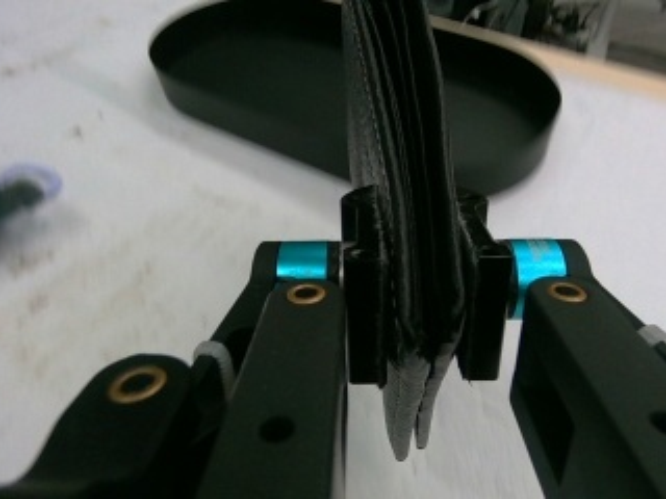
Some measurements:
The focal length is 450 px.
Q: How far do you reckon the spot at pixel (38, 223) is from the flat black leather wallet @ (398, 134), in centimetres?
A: 25.7
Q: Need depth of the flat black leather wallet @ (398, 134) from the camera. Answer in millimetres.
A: 75
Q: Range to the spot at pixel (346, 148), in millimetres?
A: 244
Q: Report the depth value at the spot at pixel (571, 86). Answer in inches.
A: 12.5
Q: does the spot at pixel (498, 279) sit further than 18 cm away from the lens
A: nope
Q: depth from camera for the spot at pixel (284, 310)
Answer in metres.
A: 0.072
